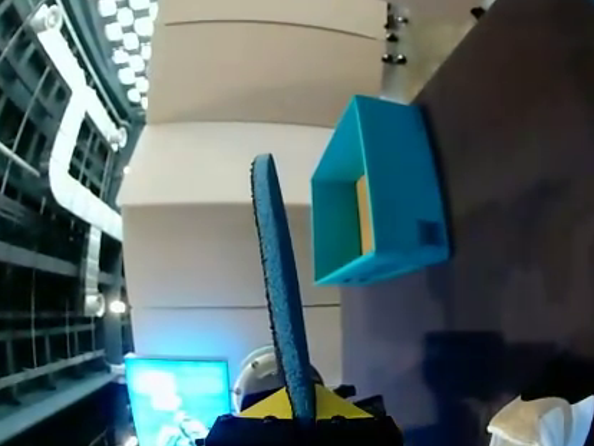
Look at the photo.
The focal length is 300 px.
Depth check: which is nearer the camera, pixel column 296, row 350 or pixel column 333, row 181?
pixel column 296, row 350
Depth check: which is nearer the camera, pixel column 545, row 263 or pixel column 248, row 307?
pixel column 545, row 263
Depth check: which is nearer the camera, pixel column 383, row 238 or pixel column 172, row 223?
pixel column 383, row 238
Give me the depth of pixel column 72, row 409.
about 393.8 cm
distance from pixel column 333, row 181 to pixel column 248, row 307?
about 133.3 cm
